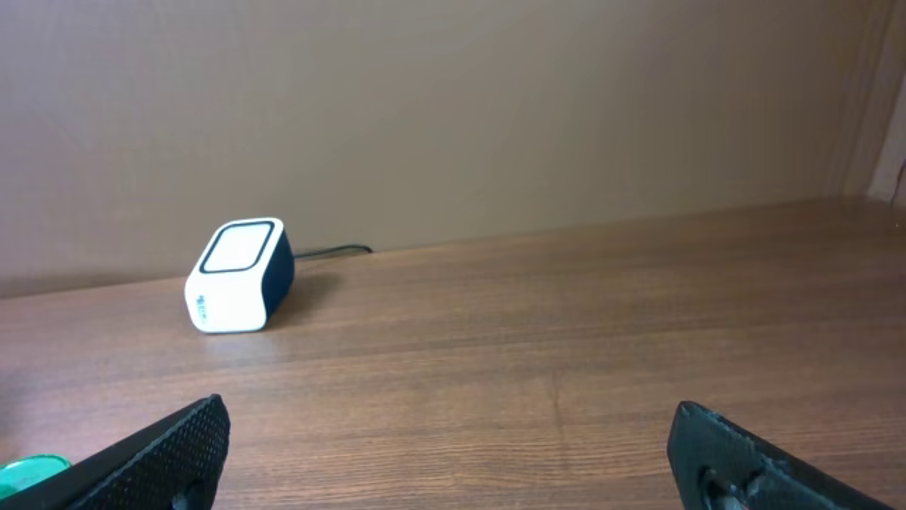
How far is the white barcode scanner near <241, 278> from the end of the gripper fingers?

44.2 centimetres.

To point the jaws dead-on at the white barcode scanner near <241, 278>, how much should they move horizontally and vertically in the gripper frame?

Left 22.0 centimetres; down 15.2 centimetres.

